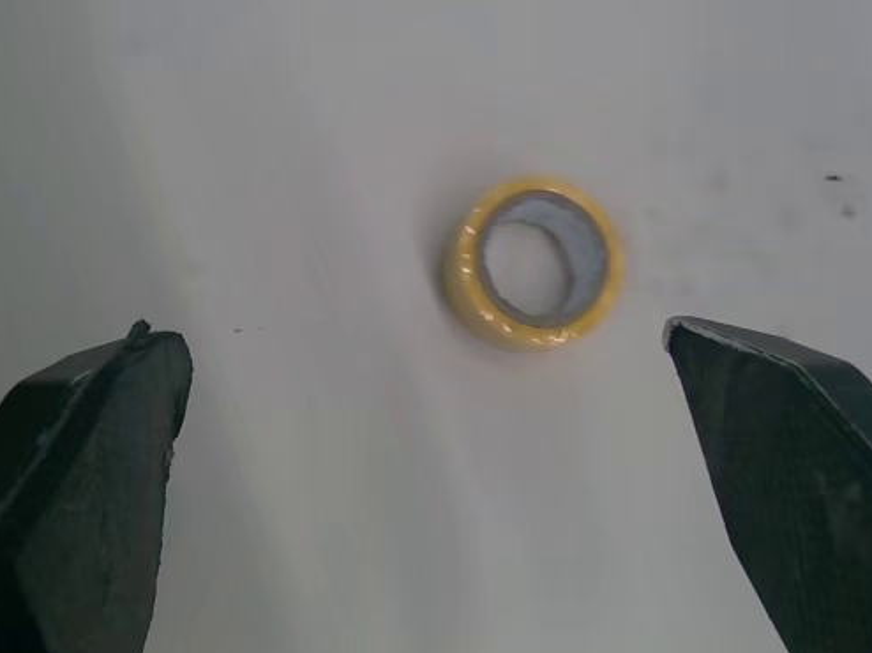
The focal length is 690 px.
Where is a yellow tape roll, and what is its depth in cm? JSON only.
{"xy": [551, 205], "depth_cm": 18.6}
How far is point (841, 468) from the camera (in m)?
0.064
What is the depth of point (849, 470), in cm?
6.3
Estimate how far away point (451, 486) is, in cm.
17.4
